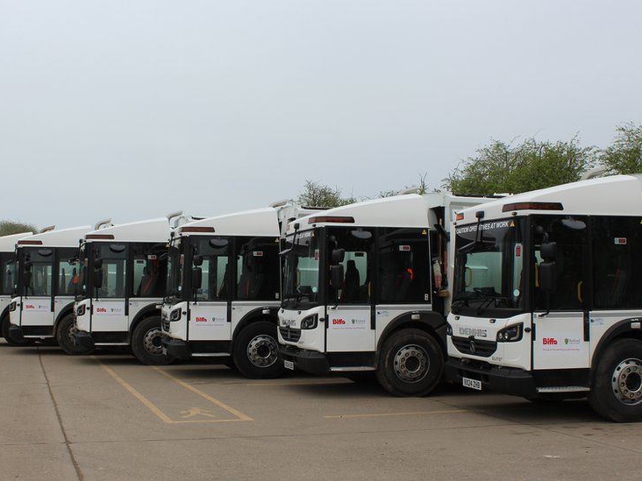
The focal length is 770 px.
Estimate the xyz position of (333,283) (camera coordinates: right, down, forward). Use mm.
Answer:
(197, 668, 12019)

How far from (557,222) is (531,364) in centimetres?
185

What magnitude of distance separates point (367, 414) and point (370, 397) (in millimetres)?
1781

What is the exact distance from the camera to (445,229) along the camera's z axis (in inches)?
505

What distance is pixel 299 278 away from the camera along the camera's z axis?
12.9 meters

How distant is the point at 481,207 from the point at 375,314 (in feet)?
8.59

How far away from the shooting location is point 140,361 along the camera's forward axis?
60.0ft

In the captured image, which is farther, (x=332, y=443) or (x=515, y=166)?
(x=515, y=166)

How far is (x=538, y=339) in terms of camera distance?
31.9ft

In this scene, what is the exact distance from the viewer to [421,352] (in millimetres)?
12509

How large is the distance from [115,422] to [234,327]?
5094mm

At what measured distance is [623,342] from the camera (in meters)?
10.1

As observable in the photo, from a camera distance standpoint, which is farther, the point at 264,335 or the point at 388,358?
the point at 264,335

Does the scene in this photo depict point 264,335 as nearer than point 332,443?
No

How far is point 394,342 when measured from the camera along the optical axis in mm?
12291

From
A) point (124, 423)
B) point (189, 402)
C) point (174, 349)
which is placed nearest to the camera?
point (124, 423)

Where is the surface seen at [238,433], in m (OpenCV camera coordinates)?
(-1.01, 2.35, 9.37)

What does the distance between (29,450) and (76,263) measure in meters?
12.9

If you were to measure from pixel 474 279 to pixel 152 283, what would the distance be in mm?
9664

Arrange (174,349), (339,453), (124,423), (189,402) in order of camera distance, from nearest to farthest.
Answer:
(339,453)
(124,423)
(189,402)
(174,349)

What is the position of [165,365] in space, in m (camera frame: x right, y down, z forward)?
(-3.65, 2.94, 18.04)

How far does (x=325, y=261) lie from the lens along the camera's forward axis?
40.2 ft

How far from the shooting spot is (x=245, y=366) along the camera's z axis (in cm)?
1488
